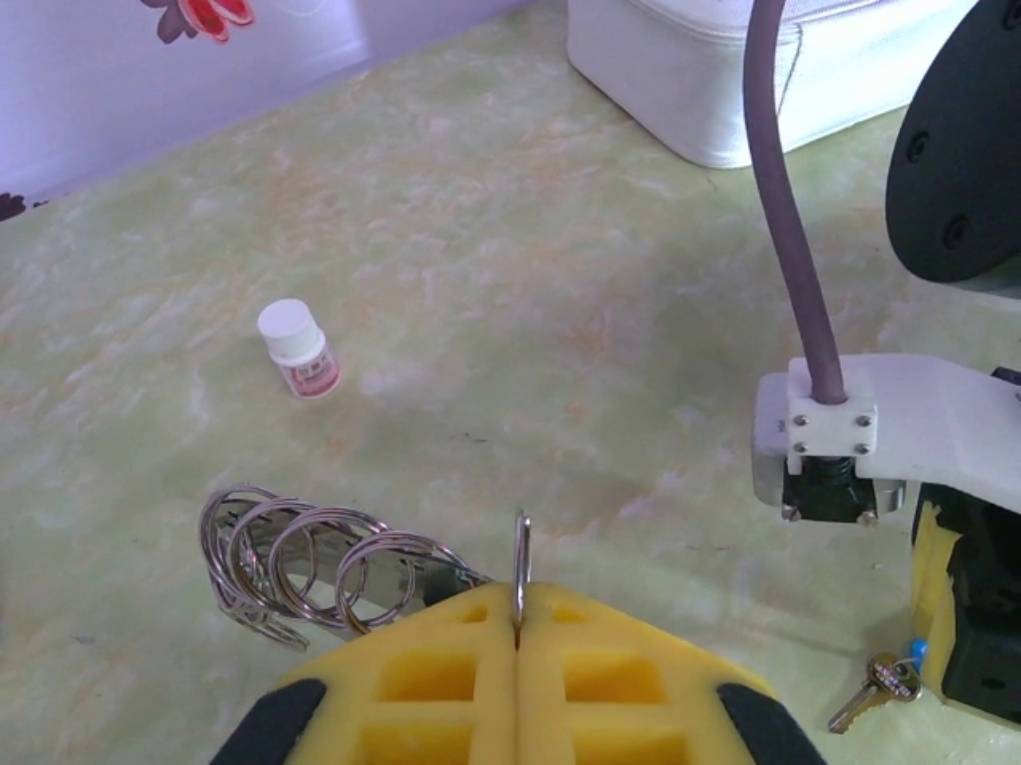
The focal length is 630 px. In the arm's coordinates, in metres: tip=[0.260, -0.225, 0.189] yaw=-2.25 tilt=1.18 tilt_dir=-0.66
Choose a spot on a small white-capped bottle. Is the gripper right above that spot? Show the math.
Small white-capped bottle: pixel (295, 341)
Where the gripper would land: (546, 753)
Error right in the image ~ -0.115 m
Error up in the image ~ 0.165 m
Image right, in the arm's axes = (cos(yaw), sin(yaw)) = (cos(-2.25), sin(-2.25)) = (-0.628, -0.778)
Image up, in the arm's axes = (-sin(yaw), cos(yaw)) = (0.778, -0.628)
Move = error right * image right + error up * image up = -0.115 * (-0.628, -0.778) + 0.165 * (0.778, -0.628) = (0.201, -0.014) m
Goal = tip + move = (0.260, -0.225) + (0.201, -0.014) = (0.461, -0.239) m
Length of the move = sqrt(0.201**2 + (-0.014)**2) = 0.201 m
Lined up (within 0.02 m)? 0.201 >= 0.02, so no
